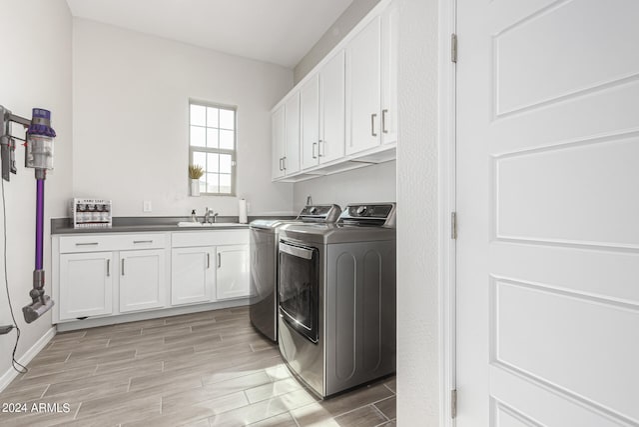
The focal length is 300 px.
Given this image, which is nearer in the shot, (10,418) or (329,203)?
(10,418)

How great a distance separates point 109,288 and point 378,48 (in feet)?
10.0

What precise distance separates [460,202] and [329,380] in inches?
48.7

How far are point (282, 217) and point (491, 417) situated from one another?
3.41 m

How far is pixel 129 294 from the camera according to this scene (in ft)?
9.51

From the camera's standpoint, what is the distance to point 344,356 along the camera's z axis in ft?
5.81

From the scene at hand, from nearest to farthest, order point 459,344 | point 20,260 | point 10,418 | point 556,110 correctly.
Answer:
point 556,110 < point 459,344 < point 10,418 < point 20,260

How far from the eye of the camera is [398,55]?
1.40 meters

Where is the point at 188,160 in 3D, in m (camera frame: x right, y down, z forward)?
(-1.59, -0.64, 3.68)

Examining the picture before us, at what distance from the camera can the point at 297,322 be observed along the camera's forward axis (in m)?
1.99

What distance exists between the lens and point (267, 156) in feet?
13.5

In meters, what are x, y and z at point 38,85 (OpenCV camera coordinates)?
(-2.14, -0.97, 2.31)

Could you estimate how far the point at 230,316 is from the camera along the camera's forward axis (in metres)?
3.17

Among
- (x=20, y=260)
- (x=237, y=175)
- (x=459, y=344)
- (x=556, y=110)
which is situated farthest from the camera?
(x=237, y=175)

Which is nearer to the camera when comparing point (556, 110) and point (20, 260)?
point (556, 110)

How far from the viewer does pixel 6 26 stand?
1.86 meters

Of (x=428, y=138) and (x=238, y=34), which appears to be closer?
(x=428, y=138)

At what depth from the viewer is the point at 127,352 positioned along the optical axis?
233 cm

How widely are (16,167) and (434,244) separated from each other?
8.37 ft

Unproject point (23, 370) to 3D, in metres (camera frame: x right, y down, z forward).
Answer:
(-1.97, 1.05, 2.02)

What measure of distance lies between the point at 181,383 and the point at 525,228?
204 centimetres

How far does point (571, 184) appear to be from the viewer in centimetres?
84

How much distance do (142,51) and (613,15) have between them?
404cm
